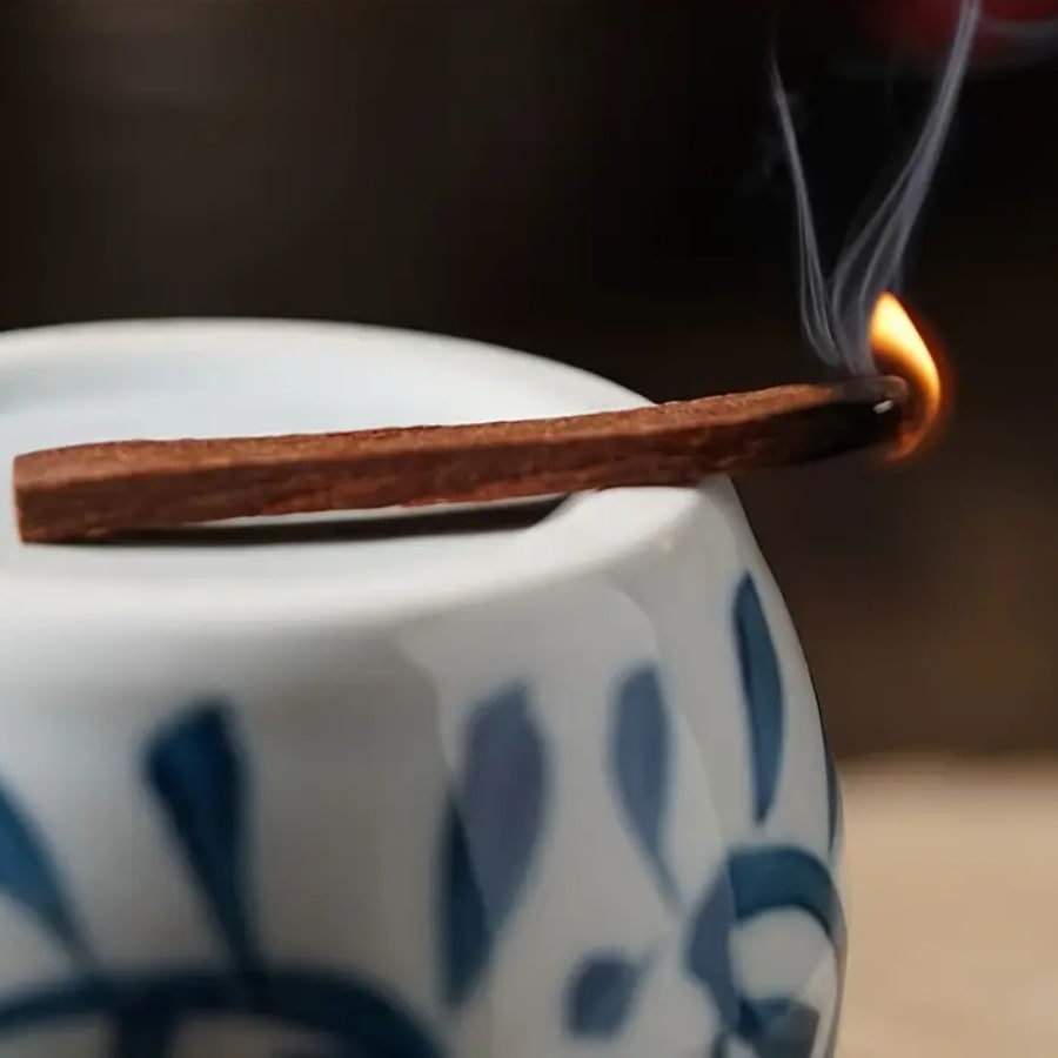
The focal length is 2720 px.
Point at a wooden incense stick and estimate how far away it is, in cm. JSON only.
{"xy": [444, 461], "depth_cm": 15.5}
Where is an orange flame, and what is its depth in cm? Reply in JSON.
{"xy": [909, 367], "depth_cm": 16.8}
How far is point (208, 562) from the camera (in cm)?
14.8
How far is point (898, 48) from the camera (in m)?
0.226
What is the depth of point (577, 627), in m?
0.145
